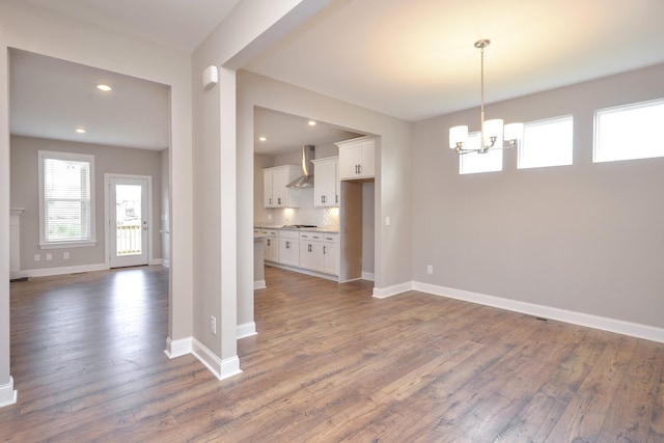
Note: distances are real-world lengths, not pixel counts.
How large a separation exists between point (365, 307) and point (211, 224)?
2499 millimetres

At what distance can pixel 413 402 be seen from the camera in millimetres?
2188

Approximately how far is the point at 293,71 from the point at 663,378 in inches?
162

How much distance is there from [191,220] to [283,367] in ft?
4.97

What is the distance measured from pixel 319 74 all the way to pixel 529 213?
10.1ft

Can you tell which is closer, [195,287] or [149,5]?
[149,5]

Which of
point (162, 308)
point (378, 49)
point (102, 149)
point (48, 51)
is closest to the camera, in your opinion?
point (48, 51)

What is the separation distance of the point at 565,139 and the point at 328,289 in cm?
382

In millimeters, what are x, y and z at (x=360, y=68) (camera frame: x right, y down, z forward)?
(290, -1548, 3250)

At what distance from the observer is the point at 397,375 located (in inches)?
100

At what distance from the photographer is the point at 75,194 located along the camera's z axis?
6.67 m

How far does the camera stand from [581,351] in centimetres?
297

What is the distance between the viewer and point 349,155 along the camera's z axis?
17.8 ft

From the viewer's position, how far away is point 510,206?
4.19m

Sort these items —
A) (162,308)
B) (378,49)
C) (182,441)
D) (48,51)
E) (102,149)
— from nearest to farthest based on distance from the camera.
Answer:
(182,441) < (48,51) < (378,49) < (162,308) < (102,149)

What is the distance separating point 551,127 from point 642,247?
164cm

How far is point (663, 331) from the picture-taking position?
124 inches

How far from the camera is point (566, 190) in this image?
12.2 ft

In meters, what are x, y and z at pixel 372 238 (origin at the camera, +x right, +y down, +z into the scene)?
(0.77, 0.31, 6.00)

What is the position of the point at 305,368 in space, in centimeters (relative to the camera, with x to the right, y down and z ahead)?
(-22, 121, 263)

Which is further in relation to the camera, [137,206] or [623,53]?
[137,206]

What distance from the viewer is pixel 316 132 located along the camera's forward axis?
19.0 ft
